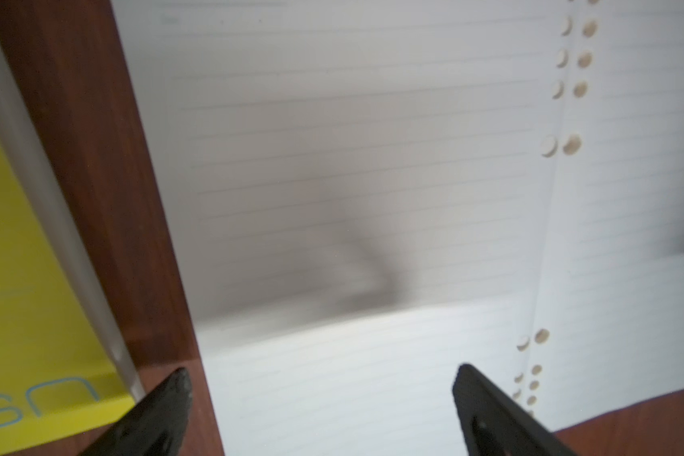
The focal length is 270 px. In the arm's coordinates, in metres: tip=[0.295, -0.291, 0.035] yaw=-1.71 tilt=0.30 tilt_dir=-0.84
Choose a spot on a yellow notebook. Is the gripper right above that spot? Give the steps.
Yellow notebook: at (33, 381)
Spot straight below the gripper: (318, 335)
Error right in the picture ≈ -0.098 m
Error up in the picture ≈ 0.001 m
Picture right, in the arm's axes = (cos(yaw), sin(yaw)) = (cos(-1.71), sin(-1.71)) = (-0.139, -0.990)
Picture up, in the arm's axes = (-sin(yaw), cos(yaw)) = (0.990, -0.139)
Move = error right * picture right + error up * picture up = -0.098 * (-0.139, -0.990) + 0.001 * (0.990, -0.139) = (0.015, 0.097) m
Goal = tip + move = (0.295, -0.291) + (0.015, 0.097) = (0.310, -0.194) m
Length of the move = sqrt(0.015^2 + 0.097^2) = 0.098 m
Lined up (within 0.02 m)? 0.098 >= 0.02, so no
